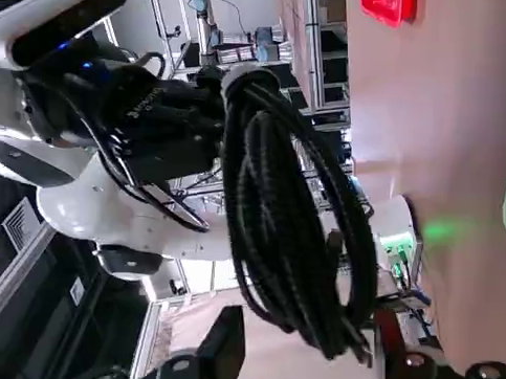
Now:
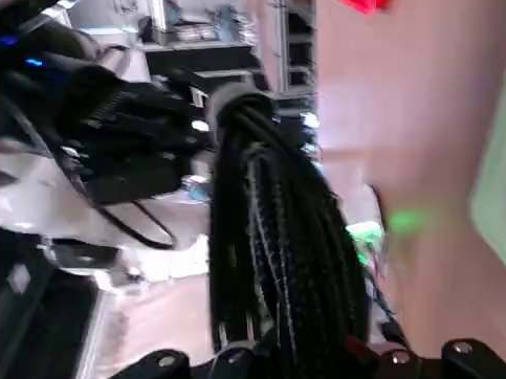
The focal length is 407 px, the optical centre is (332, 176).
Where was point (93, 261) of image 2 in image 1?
[137, 265]
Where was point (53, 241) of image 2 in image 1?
[102, 247]
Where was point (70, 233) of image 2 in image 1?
[117, 239]
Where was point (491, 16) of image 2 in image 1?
out of view
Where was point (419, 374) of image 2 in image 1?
on the gripper
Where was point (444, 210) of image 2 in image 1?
[476, 218]
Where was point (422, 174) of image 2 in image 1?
[453, 182]
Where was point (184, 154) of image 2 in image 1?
moved
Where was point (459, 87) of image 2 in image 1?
[486, 93]
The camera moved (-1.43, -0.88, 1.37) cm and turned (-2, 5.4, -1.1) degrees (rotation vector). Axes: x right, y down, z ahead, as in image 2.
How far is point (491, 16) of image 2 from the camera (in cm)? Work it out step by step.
Same point in image 1: out of view, so can't triangulate
Estimated depth ≈ 50.9 cm
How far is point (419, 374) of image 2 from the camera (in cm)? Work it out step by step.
Same point in image 1: it moves with the camera, so can't triangulate
Estimated depth ≈ 10.0 cm
